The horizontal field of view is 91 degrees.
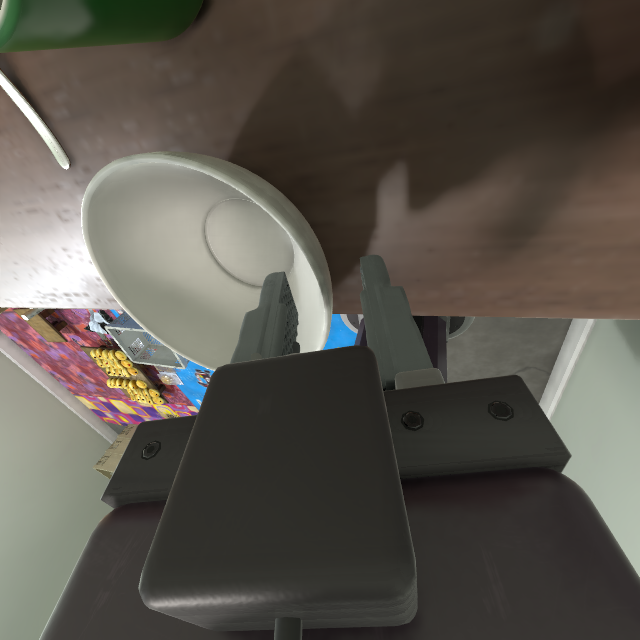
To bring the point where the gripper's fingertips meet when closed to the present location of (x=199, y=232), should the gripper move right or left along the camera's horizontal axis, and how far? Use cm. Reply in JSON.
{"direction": "left", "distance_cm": 8.9}

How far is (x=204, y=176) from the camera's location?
177mm

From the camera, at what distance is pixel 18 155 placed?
0.776 feet

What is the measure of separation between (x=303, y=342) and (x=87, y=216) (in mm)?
140

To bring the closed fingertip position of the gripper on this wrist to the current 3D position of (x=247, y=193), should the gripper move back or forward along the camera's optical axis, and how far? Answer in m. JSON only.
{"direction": "back", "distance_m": 0.027}

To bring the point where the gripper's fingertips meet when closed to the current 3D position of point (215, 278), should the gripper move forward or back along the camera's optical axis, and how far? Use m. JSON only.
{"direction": "forward", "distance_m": 0.086}

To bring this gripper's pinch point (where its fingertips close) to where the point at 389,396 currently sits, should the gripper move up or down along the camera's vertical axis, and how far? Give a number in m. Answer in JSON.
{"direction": "down", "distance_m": 0.034}

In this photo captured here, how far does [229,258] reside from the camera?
236mm

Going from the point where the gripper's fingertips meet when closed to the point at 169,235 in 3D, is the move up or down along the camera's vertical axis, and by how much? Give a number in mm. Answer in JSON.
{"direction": "up", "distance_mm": 42}

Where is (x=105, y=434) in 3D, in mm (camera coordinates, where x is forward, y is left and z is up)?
(3203, 2202, -1176)

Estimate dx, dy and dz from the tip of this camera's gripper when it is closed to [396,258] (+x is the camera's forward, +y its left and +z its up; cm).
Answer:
(5.0, -4.7, 2.5)

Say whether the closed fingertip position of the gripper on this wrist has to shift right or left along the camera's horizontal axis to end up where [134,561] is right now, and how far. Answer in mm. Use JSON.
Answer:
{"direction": "left", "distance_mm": 37}

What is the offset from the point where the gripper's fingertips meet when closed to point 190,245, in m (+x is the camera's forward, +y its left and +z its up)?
(0.069, 0.098, 0.038)

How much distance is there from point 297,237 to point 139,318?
145 mm

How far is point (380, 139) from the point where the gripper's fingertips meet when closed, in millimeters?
84

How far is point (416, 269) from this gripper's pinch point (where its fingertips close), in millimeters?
81

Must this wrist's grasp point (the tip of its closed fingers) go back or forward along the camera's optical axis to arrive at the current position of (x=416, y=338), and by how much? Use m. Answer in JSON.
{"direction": "back", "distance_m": 0.060}

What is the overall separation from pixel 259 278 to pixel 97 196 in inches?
4.34

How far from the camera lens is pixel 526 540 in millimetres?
47

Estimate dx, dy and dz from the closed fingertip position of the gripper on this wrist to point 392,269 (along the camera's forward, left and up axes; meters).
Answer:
(0.056, -0.046, 0.018)
